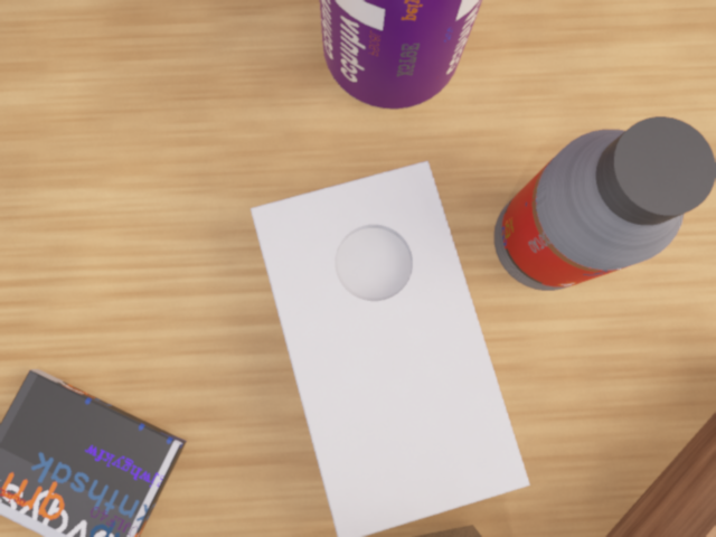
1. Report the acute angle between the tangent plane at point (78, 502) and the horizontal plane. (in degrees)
0°
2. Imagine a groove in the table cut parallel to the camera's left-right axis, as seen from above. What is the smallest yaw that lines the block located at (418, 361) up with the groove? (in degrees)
74°
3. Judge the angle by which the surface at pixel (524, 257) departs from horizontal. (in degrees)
90°
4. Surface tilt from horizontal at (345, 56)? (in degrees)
90°
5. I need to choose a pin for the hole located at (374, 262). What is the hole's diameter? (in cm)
3.1 centimeters
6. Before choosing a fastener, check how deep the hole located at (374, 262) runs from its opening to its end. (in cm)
0.7 centimeters
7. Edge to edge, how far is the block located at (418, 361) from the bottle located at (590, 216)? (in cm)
2.6 centimeters
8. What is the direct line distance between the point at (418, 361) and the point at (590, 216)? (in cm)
8.4 centimeters
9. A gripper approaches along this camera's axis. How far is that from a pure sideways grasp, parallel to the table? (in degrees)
81°
